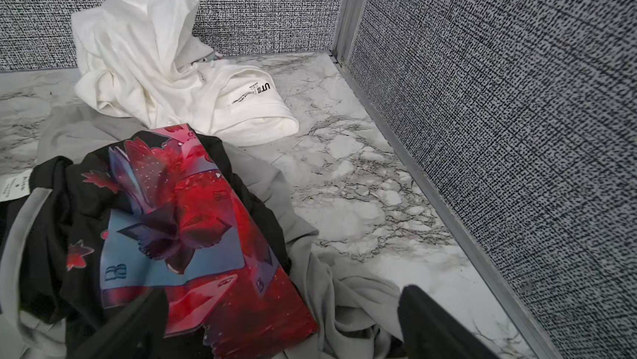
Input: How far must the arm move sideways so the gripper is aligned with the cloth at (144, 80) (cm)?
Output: left: 17
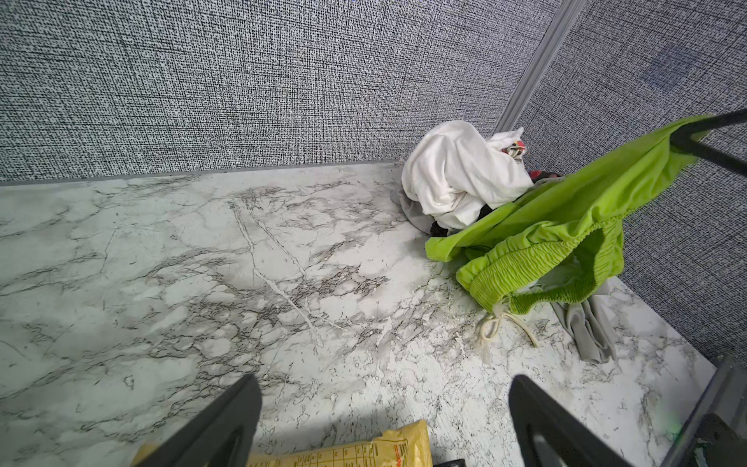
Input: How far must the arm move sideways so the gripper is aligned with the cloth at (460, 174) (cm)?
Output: right: 13
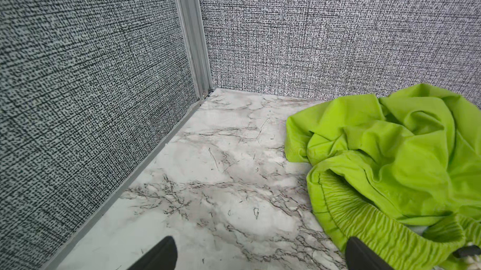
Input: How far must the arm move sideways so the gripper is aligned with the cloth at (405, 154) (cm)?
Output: right: 18
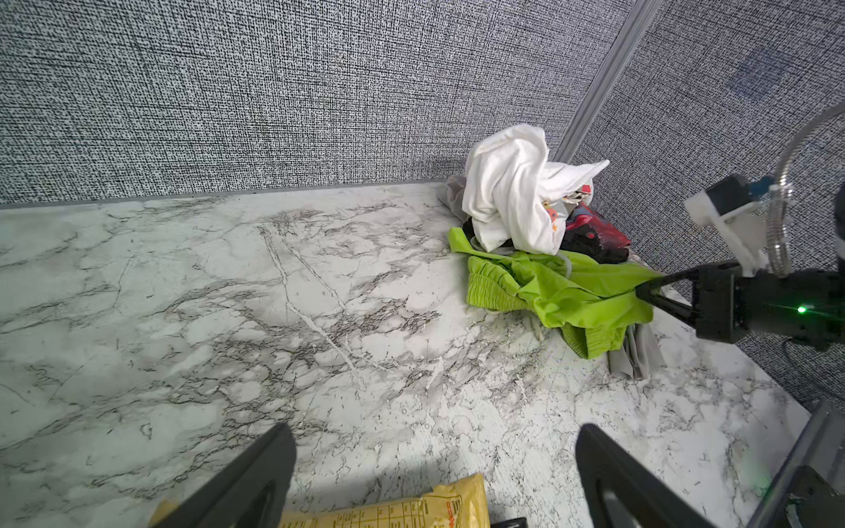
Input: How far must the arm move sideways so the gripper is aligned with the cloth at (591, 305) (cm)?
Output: right: 22
